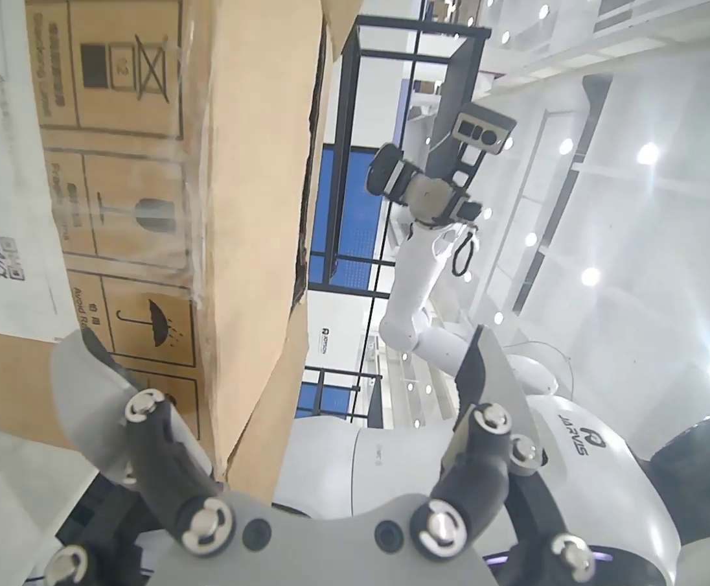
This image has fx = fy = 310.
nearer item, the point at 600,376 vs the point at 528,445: the point at 528,445
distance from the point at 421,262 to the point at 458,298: 600.4 centimetres
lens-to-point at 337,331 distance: 380.3 centimetres
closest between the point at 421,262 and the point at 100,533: the point at 100,533
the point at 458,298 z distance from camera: 625.3 centimetres
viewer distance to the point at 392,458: 48.2 centimetres
